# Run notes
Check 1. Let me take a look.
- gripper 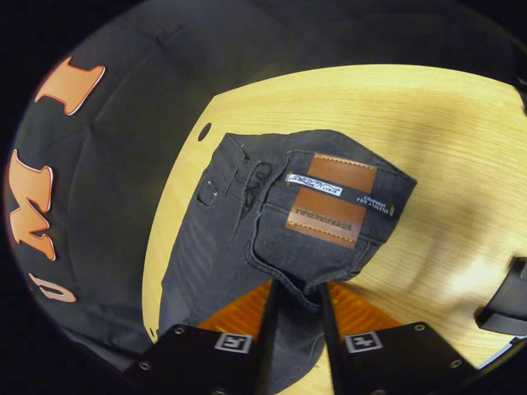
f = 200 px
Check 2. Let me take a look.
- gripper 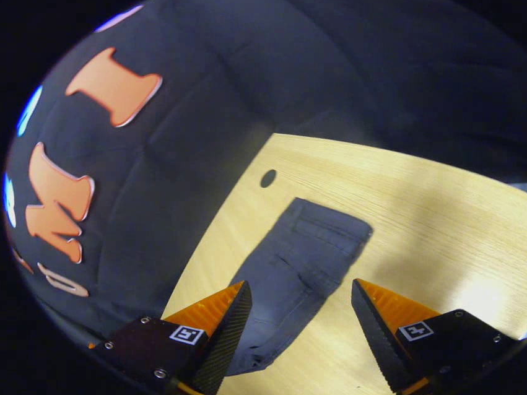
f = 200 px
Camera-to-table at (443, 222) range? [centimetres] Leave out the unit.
15.4
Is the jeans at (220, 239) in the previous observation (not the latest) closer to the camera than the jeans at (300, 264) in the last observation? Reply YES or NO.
YES
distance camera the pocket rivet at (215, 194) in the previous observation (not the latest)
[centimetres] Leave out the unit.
28.0
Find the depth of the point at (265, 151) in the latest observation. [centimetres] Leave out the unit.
59.2
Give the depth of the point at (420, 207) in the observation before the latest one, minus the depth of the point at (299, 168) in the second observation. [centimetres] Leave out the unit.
-32.1
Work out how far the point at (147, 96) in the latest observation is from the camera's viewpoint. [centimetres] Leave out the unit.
34.0
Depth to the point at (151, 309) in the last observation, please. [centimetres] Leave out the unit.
59.6
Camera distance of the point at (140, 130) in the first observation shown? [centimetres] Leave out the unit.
44.3
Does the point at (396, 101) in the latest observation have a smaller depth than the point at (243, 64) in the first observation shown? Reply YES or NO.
YES
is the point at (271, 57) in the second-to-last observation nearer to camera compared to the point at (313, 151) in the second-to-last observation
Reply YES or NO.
NO
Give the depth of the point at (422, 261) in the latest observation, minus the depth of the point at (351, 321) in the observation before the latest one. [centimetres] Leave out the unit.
7.9
